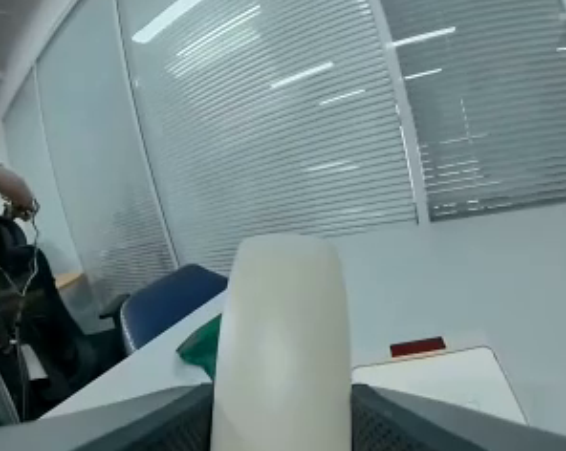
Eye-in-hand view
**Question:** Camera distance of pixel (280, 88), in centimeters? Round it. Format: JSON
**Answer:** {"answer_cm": 91}

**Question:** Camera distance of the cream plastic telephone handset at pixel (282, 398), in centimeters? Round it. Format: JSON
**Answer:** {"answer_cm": 8}

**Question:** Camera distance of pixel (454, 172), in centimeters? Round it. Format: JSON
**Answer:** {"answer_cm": 74}

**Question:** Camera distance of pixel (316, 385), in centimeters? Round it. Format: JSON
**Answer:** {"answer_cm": 8}

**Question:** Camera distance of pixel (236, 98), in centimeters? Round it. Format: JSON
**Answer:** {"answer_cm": 99}

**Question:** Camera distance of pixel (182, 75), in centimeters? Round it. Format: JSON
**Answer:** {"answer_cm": 106}

